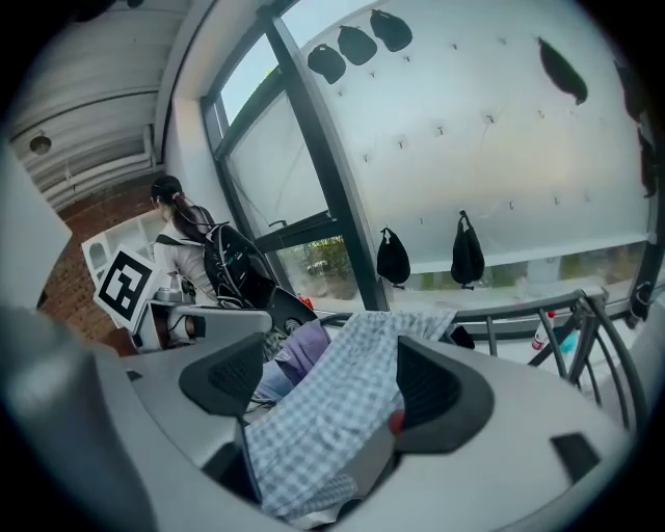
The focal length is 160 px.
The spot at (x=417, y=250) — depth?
~61.8 centimeters

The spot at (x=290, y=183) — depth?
~75.1 centimeters

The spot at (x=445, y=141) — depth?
~38.4 centimeters

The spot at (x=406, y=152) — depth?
~47.4 centimeters

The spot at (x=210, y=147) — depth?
~91.4 centimeters

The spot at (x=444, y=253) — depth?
~55.6 centimeters

